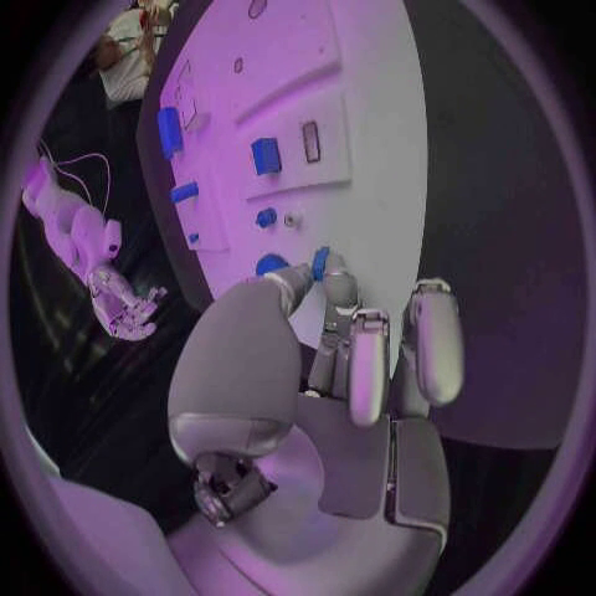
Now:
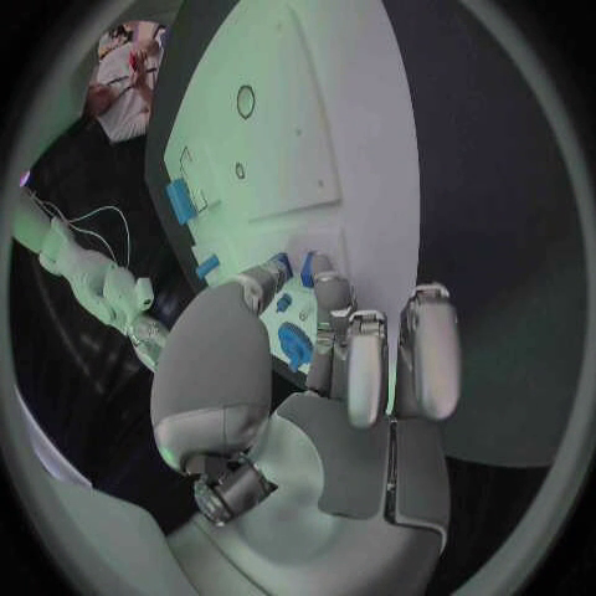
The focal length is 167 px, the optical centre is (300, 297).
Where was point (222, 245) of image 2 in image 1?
[204, 167]
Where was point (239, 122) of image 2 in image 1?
[247, 23]
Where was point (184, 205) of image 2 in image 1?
[171, 131]
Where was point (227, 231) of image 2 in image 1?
[212, 147]
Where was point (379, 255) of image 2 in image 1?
[385, 123]
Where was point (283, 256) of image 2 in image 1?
[272, 139]
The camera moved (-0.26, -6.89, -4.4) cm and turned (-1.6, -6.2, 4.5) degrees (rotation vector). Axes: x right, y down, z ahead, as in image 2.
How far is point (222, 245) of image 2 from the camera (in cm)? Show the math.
Match in image 1: (204, 167)
Lens distortion: too large to triangulate
Depth by eye ≈ 22.8 cm
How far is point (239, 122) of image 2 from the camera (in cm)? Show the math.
Match in image 1: (247, 23)
Lens distortion: too large to triangulate
Depth by eye ≈ 10.6 cm
